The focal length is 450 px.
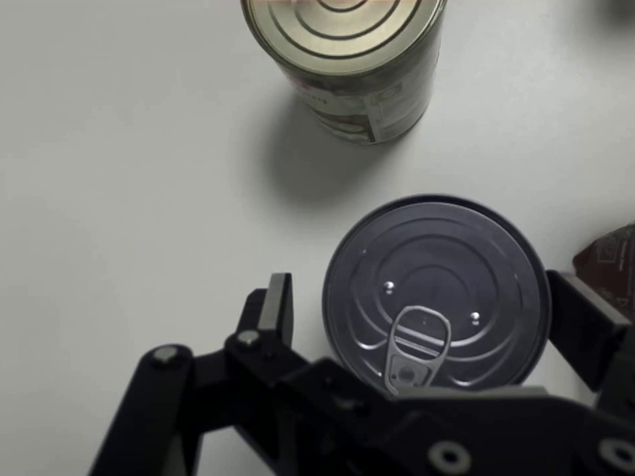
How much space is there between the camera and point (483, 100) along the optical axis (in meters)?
0.247

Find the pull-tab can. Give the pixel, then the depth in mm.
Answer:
(434,265), 152 mm

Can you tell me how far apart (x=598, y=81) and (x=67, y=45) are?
322mm

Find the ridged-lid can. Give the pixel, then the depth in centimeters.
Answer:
[368,99], 17.8 centimeters

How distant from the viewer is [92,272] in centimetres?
29.3

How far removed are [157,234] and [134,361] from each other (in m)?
0.081

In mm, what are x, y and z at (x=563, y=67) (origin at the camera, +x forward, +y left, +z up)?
(240, -132, 91)

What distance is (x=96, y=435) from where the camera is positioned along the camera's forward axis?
0.290 metres

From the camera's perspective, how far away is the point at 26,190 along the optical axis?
0.304 meters

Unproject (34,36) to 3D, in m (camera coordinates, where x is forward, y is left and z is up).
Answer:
(0.305, 0.188, 0.134)

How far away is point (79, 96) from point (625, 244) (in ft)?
1.054

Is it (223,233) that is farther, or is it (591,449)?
(223,233)

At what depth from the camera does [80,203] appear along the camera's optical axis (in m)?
0.295

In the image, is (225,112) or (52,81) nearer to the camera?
(225,112)

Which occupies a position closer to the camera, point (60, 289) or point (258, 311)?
point (258, 311)

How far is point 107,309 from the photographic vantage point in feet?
0.952

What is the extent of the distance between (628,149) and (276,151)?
191 millimetres

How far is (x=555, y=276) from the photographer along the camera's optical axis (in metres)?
0.145

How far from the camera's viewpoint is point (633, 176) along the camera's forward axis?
23.2cm
